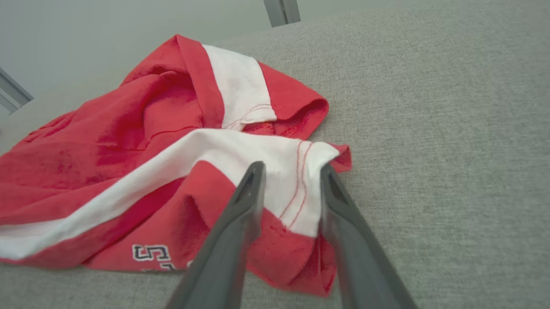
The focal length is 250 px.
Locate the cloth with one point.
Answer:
[136, 160]

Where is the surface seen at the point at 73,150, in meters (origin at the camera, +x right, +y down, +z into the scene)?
(-0.133, -0.003, 0.165)

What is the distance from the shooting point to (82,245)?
14.0 cm

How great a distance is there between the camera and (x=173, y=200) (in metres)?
0.124

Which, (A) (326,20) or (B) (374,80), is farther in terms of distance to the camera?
(A) (326,20)

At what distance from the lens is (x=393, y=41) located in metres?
0.205

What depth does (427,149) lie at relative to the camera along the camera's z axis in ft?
0.427

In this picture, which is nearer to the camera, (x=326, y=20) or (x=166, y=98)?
(x=166, y=98)

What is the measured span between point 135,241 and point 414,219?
0.456ft

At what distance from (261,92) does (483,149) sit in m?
0.134

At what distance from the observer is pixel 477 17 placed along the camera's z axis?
7.81 inches

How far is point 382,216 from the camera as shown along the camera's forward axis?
116 millimetres

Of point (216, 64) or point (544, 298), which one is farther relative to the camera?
point (216, 64)

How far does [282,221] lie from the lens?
0.107 m

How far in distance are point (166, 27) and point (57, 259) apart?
25.38 inches

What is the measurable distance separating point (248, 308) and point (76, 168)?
0.474ft

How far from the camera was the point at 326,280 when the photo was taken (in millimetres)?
106

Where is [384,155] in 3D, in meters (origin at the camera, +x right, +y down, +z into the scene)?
(0.060, 0.001, 0.135)
